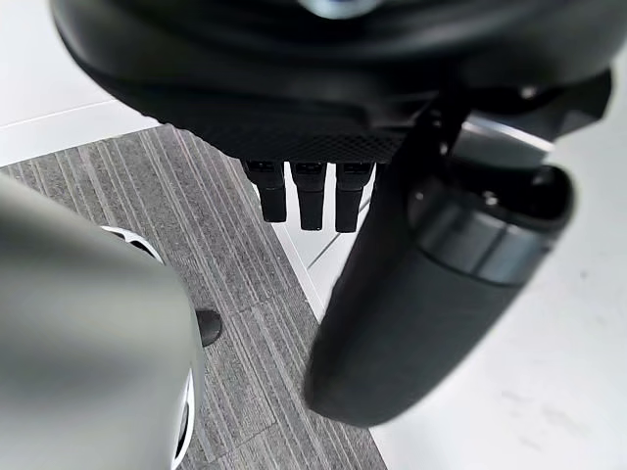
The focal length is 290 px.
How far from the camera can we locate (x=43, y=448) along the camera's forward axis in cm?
11.9

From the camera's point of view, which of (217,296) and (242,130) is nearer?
(242,130)

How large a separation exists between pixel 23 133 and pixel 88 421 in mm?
628

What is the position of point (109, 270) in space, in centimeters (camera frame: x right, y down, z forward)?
(-10.0, 1.0, 13.5)

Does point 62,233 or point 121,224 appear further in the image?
point 121,224

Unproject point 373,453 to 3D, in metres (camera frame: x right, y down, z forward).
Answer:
(0.096, 0.412, 0.593)

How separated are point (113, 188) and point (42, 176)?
128 millimetres

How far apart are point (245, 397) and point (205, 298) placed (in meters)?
0.208

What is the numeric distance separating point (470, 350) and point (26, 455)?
168mm

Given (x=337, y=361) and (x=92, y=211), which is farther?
(x=92, y=211)

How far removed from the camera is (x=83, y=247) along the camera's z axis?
0.129 meters

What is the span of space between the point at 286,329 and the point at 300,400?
14.2 cm

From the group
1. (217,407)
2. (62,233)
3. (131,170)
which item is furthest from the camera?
(131,170)

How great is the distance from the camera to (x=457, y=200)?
0.045m

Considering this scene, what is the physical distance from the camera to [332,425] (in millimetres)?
590

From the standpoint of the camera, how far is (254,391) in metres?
0.570

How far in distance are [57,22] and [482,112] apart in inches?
2.79

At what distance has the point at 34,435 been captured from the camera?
11.7 centimetres

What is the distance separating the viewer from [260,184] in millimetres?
124

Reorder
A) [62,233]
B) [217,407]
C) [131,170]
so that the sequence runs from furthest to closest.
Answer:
[131,170] → [217,407] → [62,233]

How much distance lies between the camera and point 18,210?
105 millimetres

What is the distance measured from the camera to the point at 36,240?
0.354 ft

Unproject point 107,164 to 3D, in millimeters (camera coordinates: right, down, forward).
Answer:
(-464, -182, 622)
